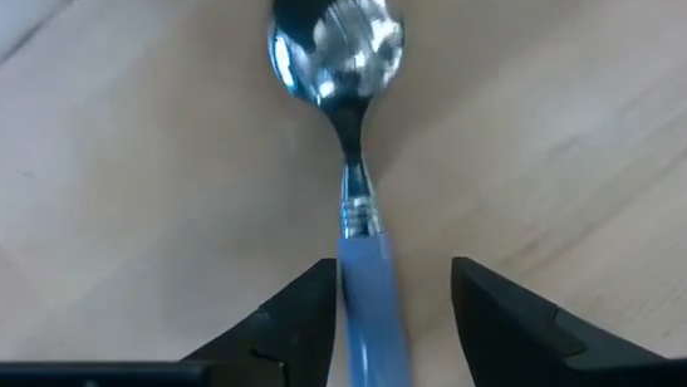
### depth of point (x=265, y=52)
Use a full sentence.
The image puts point (x=265, y=52) at a depth of 11 centimeters.

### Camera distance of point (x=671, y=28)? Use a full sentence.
Point (x=671, y=28) is at a depth of 10 centimeters.

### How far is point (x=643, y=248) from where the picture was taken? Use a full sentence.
Measured from the camera, point (x=643, y=248) is 11 centimeters away.

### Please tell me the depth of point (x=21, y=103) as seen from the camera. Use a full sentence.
The estimated depth of point (x=21, y=103) from the camera is 12 centimeters.

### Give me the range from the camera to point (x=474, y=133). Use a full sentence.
Seen from the camera, point (x=474, y=133) lies at a depth of 11 centimeters.

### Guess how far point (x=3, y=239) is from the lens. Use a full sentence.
Point (x=3, y=239) sits 12 centimeters from the camera.

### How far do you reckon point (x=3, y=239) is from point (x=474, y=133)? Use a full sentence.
Between point (x=3, y=239) and point (x=474, y=133), the distance is 14 centimeters.

